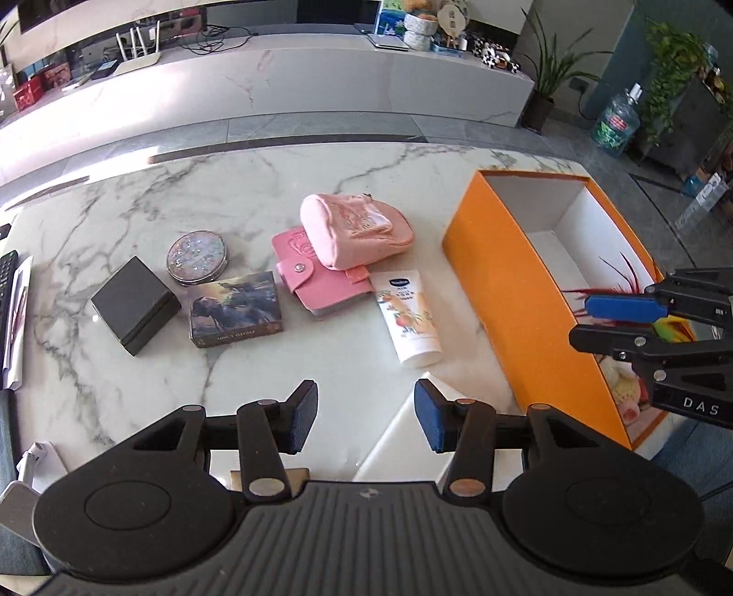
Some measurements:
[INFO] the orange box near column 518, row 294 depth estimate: 284 millimeters
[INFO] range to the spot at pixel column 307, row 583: 37 millimeters
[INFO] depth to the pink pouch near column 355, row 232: 312 millimeters
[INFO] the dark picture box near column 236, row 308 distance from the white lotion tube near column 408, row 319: 158 millimeters
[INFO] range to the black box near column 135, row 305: 264 millimeters
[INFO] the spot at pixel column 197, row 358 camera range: 284 millimeters
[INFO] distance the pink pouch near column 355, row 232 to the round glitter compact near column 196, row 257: 170 millimeters
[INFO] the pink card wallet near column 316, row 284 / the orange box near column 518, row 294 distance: 185 millimeters
